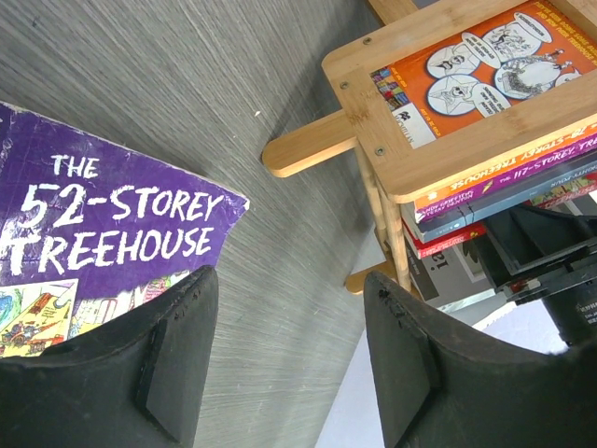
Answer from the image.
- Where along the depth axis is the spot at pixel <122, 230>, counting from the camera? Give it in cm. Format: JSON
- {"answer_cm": 18.3}
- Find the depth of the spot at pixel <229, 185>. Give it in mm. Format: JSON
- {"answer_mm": 284}
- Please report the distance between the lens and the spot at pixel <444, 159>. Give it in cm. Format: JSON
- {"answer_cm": 26.1}
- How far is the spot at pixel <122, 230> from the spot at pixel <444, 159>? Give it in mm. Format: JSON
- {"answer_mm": 197}
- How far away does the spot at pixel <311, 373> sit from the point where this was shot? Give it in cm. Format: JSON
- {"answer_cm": 60.2}
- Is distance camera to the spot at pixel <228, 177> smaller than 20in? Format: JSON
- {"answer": true}
